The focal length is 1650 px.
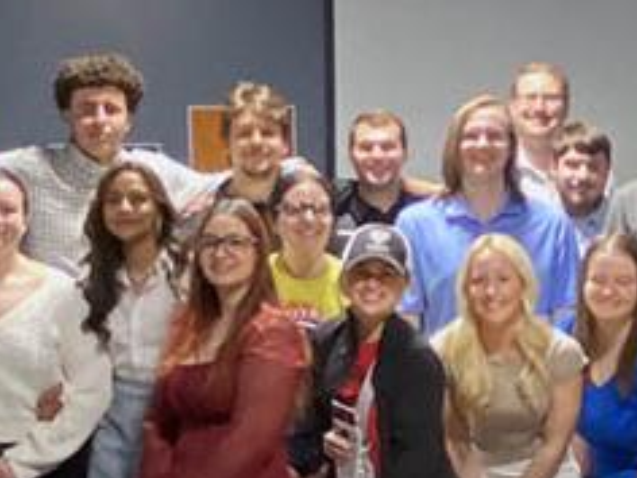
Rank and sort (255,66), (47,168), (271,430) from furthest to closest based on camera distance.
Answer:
(255,66)
(47,168)
(271,430)

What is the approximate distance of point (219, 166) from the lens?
5911mm

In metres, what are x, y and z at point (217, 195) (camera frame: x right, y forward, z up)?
(-0.23, 3.85, 0.10)

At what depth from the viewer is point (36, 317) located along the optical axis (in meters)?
3.44

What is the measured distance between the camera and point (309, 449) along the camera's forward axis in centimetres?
337

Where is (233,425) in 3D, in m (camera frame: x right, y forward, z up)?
(-0.16, 3.23, -0.36)

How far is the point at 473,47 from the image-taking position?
592 cm

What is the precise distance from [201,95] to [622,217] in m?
2.23

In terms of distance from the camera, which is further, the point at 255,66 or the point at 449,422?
the point at 255,66

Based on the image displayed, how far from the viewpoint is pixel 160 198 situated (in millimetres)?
3497

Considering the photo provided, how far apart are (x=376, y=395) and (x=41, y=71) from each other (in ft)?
9.29

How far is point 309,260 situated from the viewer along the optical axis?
145 inches

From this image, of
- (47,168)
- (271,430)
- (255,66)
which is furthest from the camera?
(255,66)

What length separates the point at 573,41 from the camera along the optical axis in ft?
19.6

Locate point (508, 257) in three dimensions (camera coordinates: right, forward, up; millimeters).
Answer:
(385, 3310, -38)

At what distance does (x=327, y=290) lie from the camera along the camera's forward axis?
145 inches

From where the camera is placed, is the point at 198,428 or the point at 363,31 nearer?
the point at 198,428

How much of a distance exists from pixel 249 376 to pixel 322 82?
2790 millimetres

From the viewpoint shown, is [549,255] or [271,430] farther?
[549,255]

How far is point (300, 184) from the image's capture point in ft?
11.9

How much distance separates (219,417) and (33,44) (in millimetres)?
2764

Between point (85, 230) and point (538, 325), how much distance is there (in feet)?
3.28

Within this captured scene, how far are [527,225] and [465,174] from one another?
19cm
